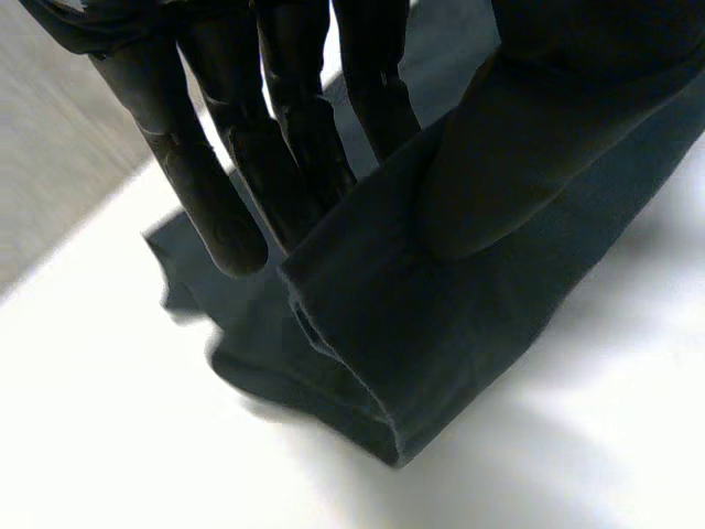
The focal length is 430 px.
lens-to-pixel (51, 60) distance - 24.3 inches
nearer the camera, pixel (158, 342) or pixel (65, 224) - pixel (158, 342)
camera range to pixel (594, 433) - 7.2 inches
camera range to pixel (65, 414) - 13.2 inches
